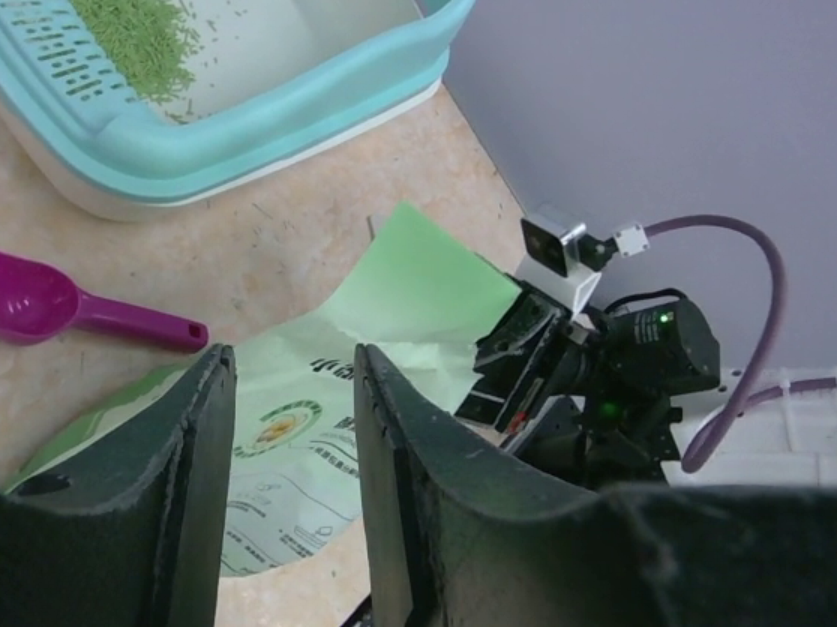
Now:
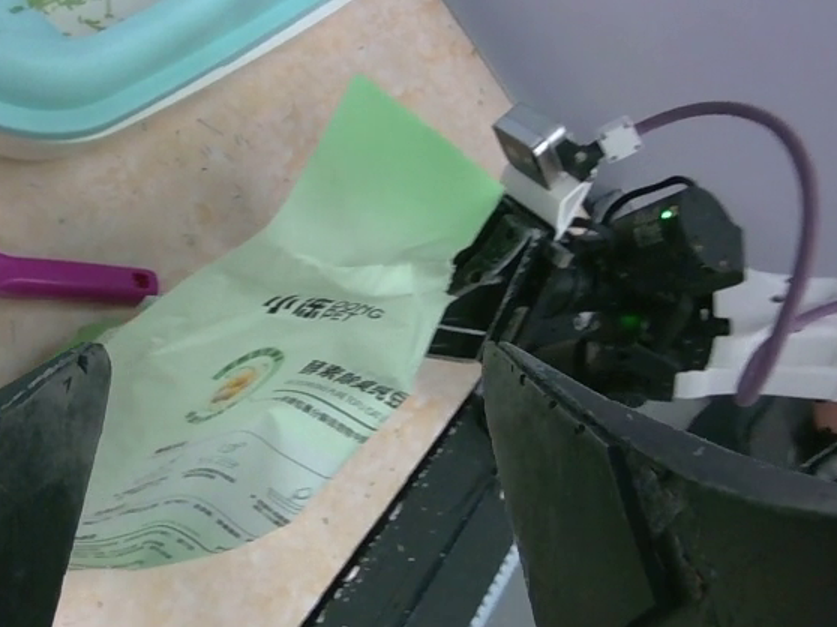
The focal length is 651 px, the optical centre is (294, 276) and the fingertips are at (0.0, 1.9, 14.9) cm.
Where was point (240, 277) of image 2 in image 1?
[294, 340]
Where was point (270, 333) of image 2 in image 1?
[313, 388]
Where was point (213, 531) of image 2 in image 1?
[241, 555]
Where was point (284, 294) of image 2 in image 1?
[327, 358]
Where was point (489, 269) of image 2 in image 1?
[515, 340]
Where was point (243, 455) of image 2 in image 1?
[276, 495]
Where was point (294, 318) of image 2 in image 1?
[334, 378]
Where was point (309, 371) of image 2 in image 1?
[342, 426]
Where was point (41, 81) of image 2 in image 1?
[143, 155]
